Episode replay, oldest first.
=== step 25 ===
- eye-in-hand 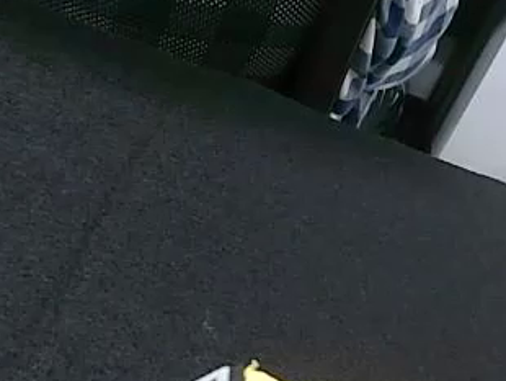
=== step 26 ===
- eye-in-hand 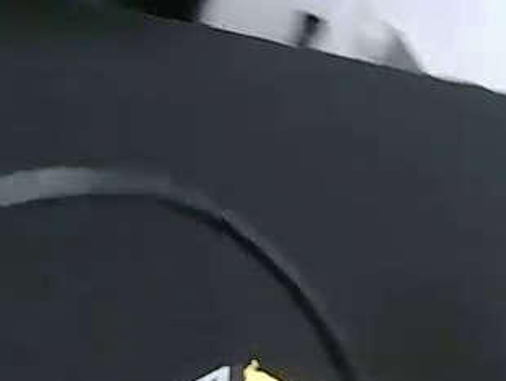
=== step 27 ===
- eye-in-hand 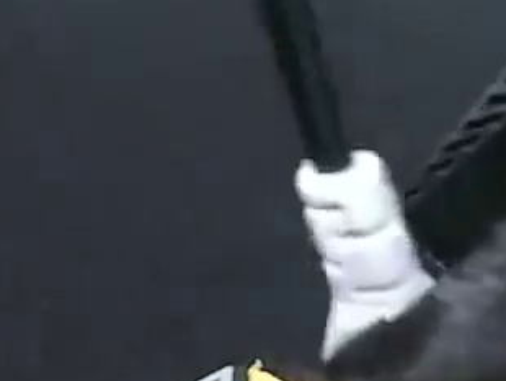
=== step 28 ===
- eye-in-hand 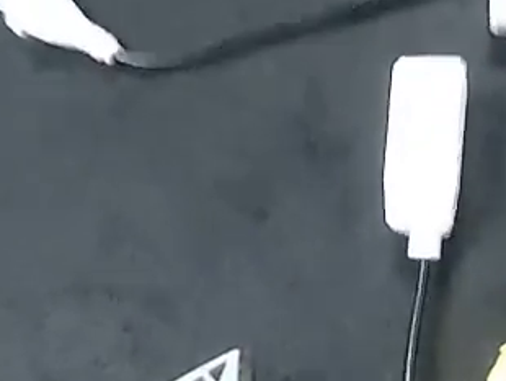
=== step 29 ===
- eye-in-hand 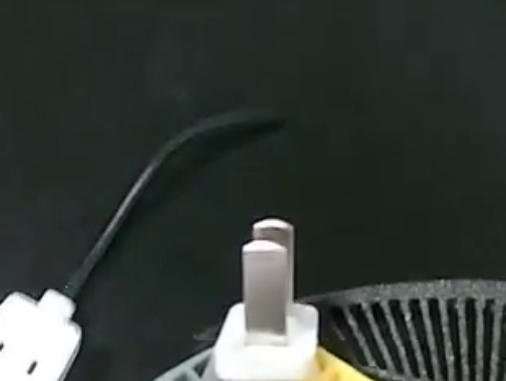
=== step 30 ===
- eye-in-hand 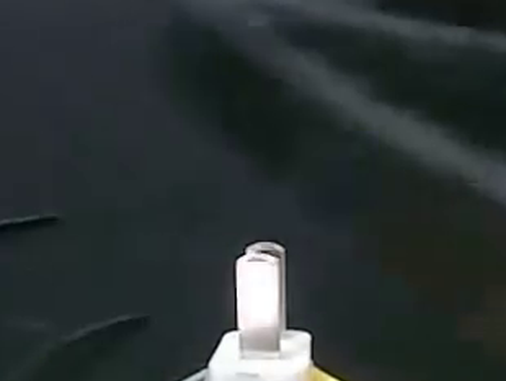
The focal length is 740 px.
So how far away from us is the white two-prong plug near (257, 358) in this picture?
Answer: 11.8 centimeters
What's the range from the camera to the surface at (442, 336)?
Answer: 33.7 centimeters
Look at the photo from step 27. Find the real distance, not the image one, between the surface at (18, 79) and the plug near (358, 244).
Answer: 30.7 centimeters
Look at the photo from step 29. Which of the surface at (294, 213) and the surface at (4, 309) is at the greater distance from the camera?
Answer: the surface at (294, 213)
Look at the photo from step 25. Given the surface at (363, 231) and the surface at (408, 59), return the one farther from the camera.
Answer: the surface at (408, 59)
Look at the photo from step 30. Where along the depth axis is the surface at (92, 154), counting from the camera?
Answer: 40.3 centimeters
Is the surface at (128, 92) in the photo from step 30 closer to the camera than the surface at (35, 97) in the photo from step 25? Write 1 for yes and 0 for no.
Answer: 0
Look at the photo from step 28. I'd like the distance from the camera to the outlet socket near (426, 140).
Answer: 20.4 centimeters
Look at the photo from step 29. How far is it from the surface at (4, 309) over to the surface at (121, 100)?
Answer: 9.7 centimeters
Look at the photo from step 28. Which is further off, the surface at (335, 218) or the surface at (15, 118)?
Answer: the surface at (15, 118)
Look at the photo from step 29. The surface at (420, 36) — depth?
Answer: 35.4 centimeters
